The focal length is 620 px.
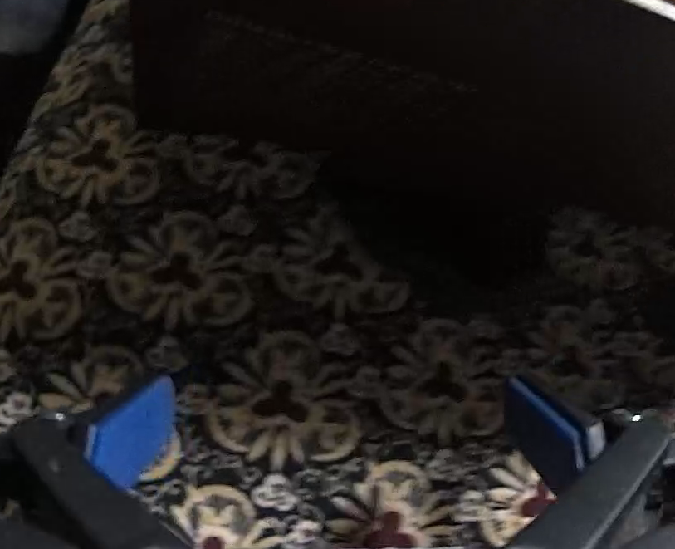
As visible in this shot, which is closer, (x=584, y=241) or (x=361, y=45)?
(x=361, y=45)

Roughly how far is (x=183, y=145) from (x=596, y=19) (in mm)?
134

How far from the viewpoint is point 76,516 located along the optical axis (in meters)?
0.069

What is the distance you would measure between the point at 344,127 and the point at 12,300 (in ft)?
0.383

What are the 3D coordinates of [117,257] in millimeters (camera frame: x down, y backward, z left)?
(-4, -178, 66)

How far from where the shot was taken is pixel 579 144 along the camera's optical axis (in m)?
0.186

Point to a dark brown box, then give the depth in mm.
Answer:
(415, 55), 157 mm

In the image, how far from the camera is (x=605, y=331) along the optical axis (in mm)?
209

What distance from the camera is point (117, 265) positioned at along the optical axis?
17.7cm

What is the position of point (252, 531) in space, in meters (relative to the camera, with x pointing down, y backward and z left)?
(0.070, -0.157, 0.023)

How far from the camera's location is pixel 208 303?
180mm

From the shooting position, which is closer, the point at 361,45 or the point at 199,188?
the point at 361,45

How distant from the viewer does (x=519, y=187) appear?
0.218m

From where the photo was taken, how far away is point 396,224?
0.205 m

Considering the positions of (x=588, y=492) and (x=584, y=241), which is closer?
(x=588, y=492)

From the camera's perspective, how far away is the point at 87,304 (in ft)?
0.558

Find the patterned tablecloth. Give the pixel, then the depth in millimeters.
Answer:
(249,279), 186 millimeters

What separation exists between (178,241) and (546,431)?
0.401 ft
